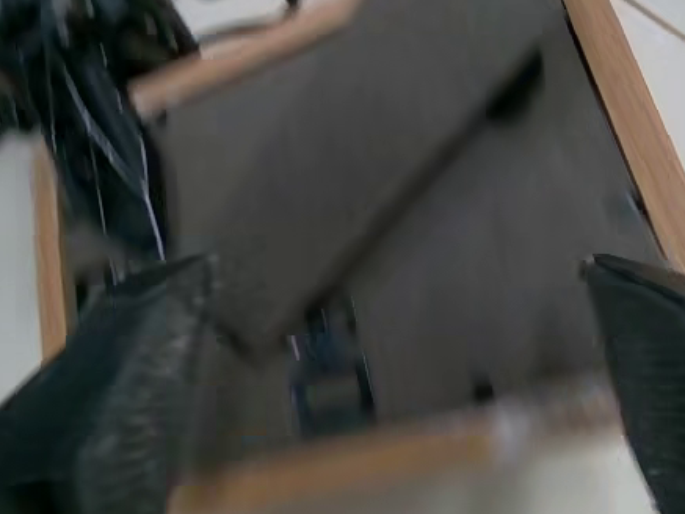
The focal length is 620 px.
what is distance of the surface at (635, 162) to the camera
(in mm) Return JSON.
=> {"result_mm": 136}
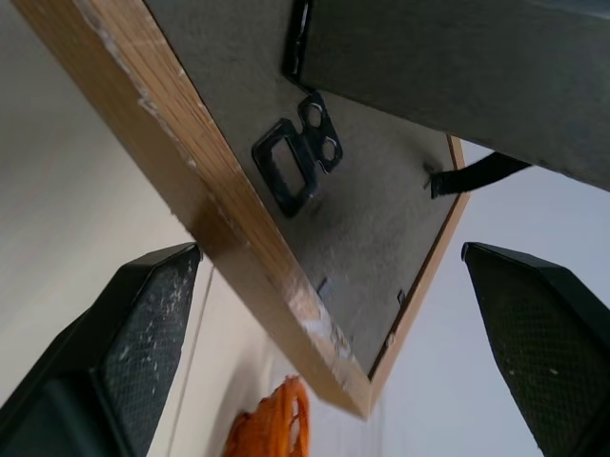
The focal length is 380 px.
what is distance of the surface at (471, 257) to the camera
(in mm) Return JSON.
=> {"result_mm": 100}
